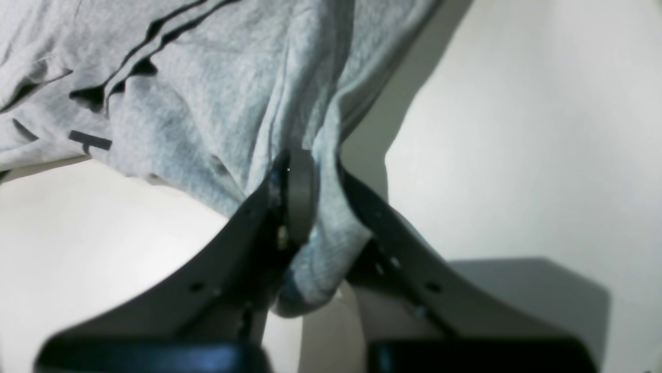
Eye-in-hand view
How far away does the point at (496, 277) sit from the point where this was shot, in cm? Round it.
approximately 9 centimetres
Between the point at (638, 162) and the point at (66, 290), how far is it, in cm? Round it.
approximately 28 centimetres
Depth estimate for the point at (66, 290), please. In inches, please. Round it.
approximately 7 inches
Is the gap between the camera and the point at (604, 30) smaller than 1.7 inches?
no
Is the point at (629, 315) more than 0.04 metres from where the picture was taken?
yes
